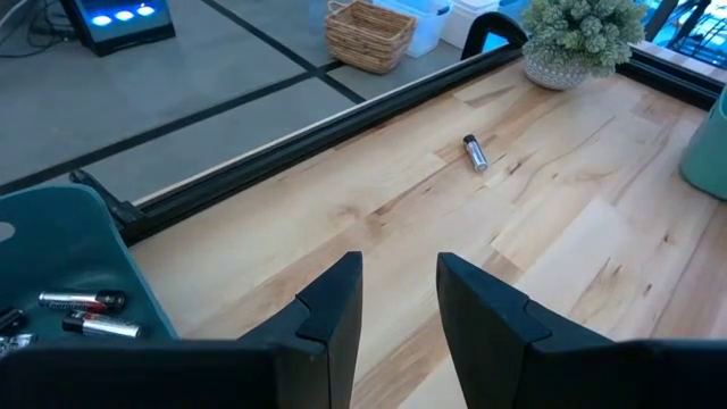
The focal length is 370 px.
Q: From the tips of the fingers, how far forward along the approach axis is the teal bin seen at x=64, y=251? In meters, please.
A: 0.124 m
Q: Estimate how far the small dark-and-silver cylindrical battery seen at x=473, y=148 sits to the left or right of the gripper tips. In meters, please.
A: right: 0.105 m
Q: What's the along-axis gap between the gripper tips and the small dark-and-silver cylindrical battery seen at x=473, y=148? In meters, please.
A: 0.305 m
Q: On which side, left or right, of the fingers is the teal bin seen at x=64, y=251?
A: left
